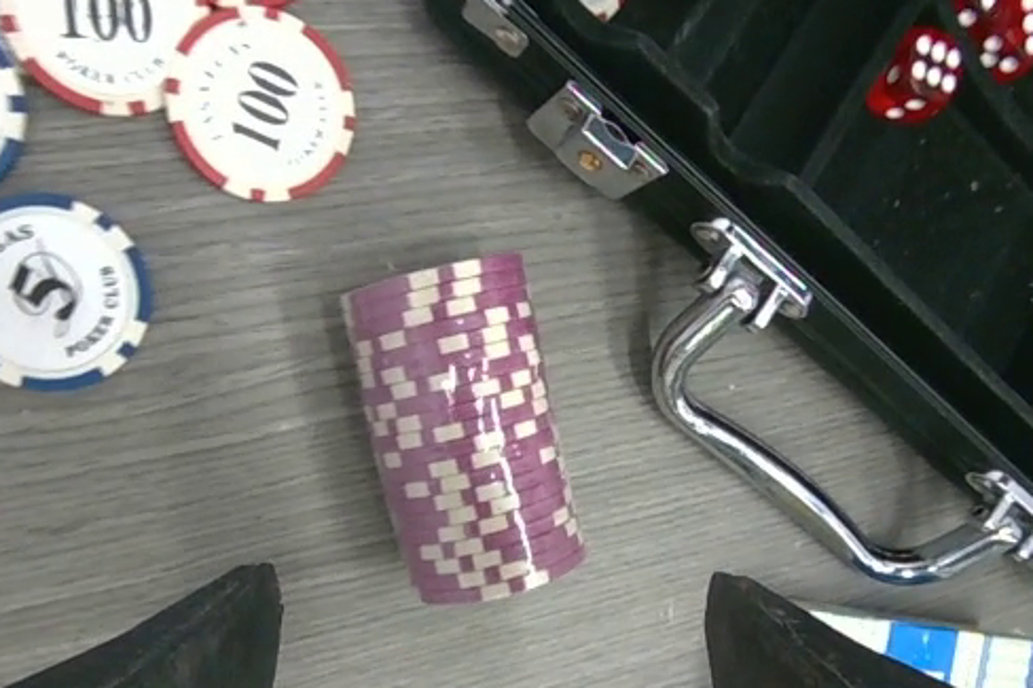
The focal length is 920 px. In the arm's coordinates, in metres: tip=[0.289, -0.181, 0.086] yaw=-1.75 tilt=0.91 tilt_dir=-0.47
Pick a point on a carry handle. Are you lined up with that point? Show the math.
Carry handle: pixel (752, 293)
Going straight down, the gripper lands at: (416, 562)
Error right in the image ≈ 0.078 m
Error up in the image ≈ 0.060 m
Image right, in the arm's axes = (cos(yaw), sin(yaw)) = (cos(-1.75), sin(-1.75)) = (-0.178, -0.984)
Image up, in the arm's axes = (-sin(yaw), cos(yaw)) = (0.984, -0.178)
Move = error right × image right + error up × image up = 0.078 × (-0.178, -0.984) + 0.060 × (0.984, -0.178) = (0.045, -0.087) m
Goal = tip + move = (0.289, -0.181) + (0.045, -0.087) = (0.334, -0.268) m
Distance to move = √(0.045² + (-0.087)²) = 0.098 m
Lined up (within 0.02 m)? 0.098 ≥ 0.02, so no
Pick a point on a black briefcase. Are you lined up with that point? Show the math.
Black briefcase: pixel (907, 242)
Going straight down, the gripper lands at: (416, 562)
Error right in the image ≈ 0.145 m
Error up in the image ≈ 0.083 m
Image right, in the arm's axes = (cos(yaw), sin(yaw)) = (cos(-1.75), sin(-1.75)) = (-0.178, -0.984)
Image up, in the arm's axes = (-sin(yaw), cos(yaw)) = (0.984, -0.178)
Move = error right × image right + error up × image up = 0.145 × (-0.178, -0.984) + 0.083 × (0.984, -0.178) = (0.056, -0.157) m
Goal = tip + move = (0.289, -0.181) + (0.056, -0.157) = (0.345, -0.338) m
Distance to move = √(0.056² + (-0.157)²) = 0.167 m
Lined up (within 0.02 m)? 0.167 ≥ 0.02, so no
